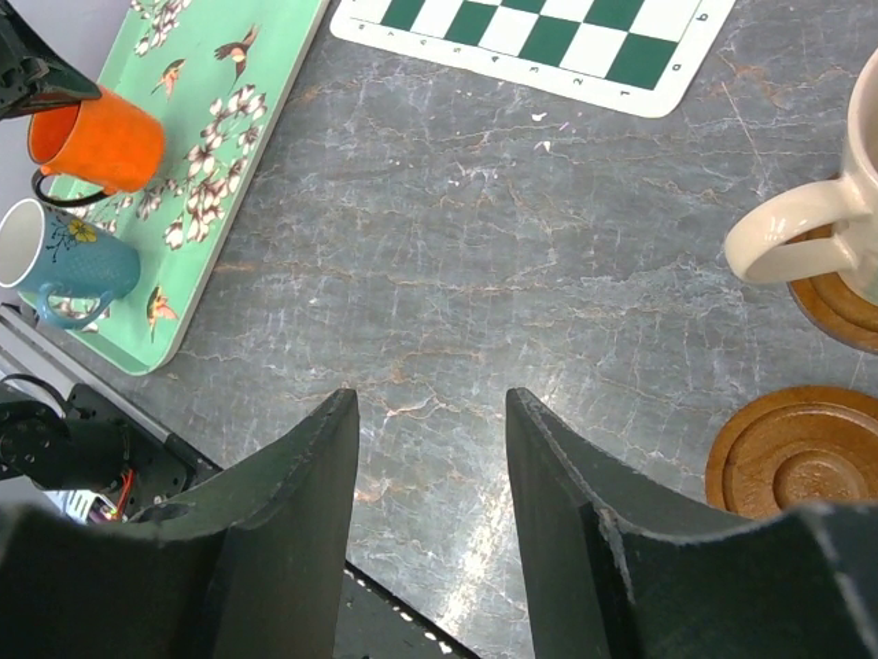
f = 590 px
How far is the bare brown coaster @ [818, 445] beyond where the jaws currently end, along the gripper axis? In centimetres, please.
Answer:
The bare brown coaster @ [818, 445]: 6.6 cm.
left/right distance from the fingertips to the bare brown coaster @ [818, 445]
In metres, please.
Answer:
0.198 m to the right.
